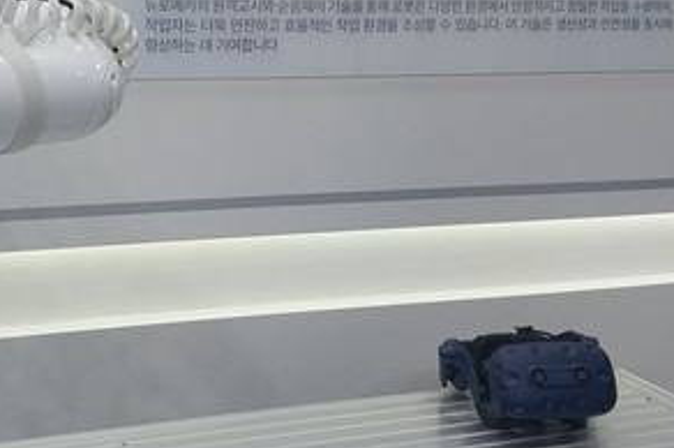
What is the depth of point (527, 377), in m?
1.611
